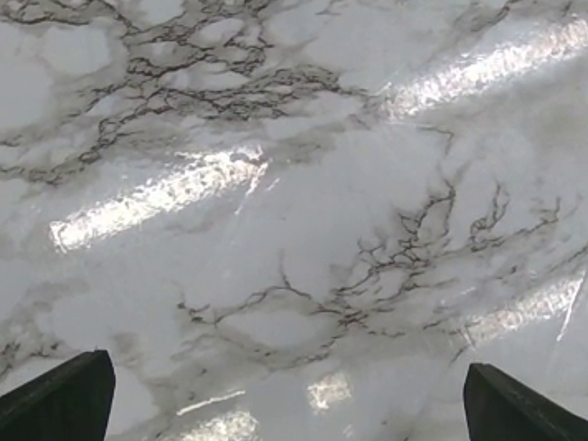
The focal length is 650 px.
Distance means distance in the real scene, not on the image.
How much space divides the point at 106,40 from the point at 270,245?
12.4 cm

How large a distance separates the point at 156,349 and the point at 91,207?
7.6cm

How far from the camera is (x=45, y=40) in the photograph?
1.043ft

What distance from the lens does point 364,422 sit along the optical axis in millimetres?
325

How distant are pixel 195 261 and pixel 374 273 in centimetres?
8.9

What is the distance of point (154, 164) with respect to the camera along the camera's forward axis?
320mm

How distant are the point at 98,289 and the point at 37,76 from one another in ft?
0.344

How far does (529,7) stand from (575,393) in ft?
0.651

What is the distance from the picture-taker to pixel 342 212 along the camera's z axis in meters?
0.324

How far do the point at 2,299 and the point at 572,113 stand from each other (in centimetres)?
29.8

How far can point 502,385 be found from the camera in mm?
119

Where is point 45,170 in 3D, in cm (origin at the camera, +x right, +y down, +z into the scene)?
(-11.9, -2.3, 31.8)

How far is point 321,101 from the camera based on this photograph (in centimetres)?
32.3

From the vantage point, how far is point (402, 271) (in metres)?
0.325

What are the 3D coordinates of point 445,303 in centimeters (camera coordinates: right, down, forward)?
(7.7, 4.2, 32.6)

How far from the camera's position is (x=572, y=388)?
33.0 cm

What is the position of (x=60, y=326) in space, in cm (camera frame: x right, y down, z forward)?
(-11.6, 5.3, 31.8)

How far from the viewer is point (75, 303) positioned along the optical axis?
0.318m
